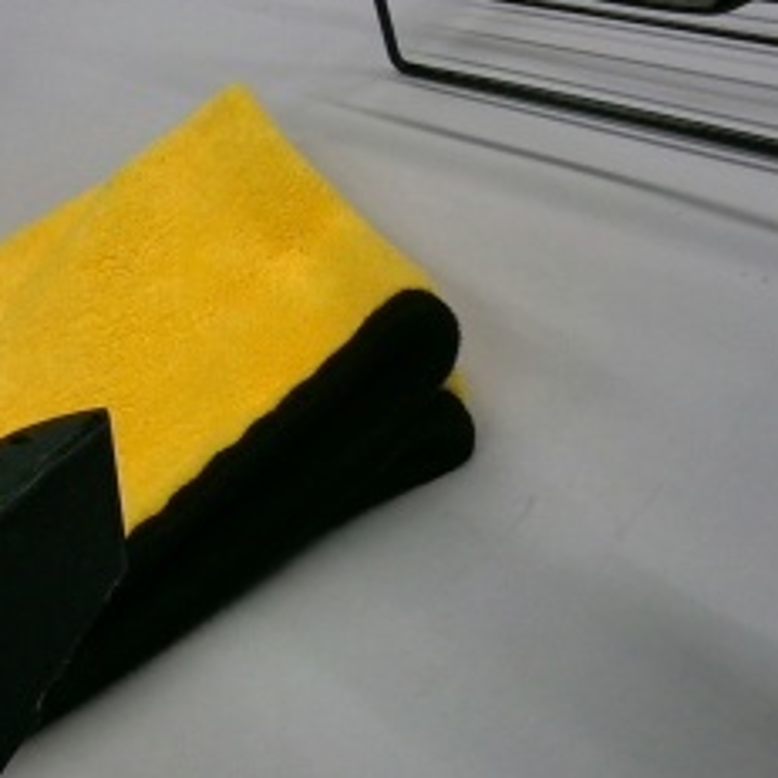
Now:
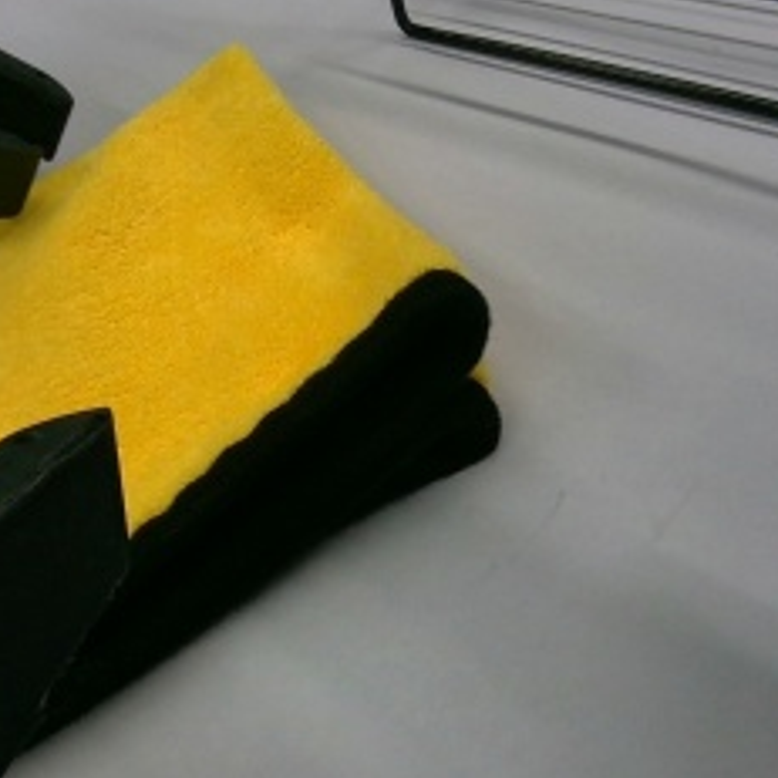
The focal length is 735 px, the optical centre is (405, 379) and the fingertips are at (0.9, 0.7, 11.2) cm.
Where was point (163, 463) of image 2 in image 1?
[159, 468]
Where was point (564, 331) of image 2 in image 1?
[536, 347]
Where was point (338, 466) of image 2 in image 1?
[321, 470]
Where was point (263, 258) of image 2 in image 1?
[258, 280]
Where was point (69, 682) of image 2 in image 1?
[65, 680]
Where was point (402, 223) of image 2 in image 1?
[385, 247]
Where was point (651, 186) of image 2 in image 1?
[625, 212]
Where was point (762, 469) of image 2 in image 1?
[723, 476]
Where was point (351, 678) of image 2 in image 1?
[334, 668]
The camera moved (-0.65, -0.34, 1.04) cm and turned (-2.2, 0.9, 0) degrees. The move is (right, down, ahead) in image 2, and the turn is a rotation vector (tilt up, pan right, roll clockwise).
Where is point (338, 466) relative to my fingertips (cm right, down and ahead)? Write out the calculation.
Match in image 1: (321, 470)
Lens distortion: small
With the camera's turn undone = (321, 470) rotated by (2.2, -0.9, 0) degrees = (310, 442)
Shift in x = 310 - 338 = -28 px
Pixels from centre = 310 - 405 = -95 px
Depth = (focal length × move right - pixels from centre × move ahead) / shift = (735 × (-0.65) - (-95) × 1.04) / (-28) = (-477.75 - (-98.8)) / (-28) = -378.95 / (-28) = 13.5 cm
Right of the camera = (x - centre x) × depth / focal length = (338 - 405) × 13.5 / 735 = -1.2 cm
Down from the camera = (y - centre y) × depth / focal length = (466 - 379) × 13.5 / 735 = 1.6 cm
From the fingertips = (right, down, depth) - fingertips = (-1.2, 1.6, 13.5) - (0.9, 0.7, 11.2) = (-2.1, 0.9, 2.3) cm
Would closing now pinch that exact spot? no
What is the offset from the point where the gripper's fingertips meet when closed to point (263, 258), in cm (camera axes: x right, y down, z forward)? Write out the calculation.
Match in image 1: (258, 280)
Lens distortion: small
With the camera's turn undone = (258, 280) rotated by (2.2, -0.9, 0) degrees = (245, 251)
Shift in x = 245 - 263 = -18 px
Pixels from centre = 245 - 405 = -160 px
Depth = (focal length × move right - pixels from centre × move ahead) / shift = (735 × (-0.65) - (-160) × 1.04) / (-18) = (-477.75 - (-166.4)) / (-18) = -311.35 / (-18) = 17.3 cm
Right of the camera = (x - centre x) × depth / focal length = (263 - 405) × 17.3 / 735 = -3.3 cm
Down from the camera = (y - centre y) × depth / focal length = (258 - 379) × 17.3 / 735 = -2.8 cm
From the fingertips = (right, down, depth) - fingertips = (-3.3, -2.8, 17.3) - (0.9, 0.7, 11.2) = (-4.2, -3.5, 6.1) cm
Would closing now pinch that exact spot? no
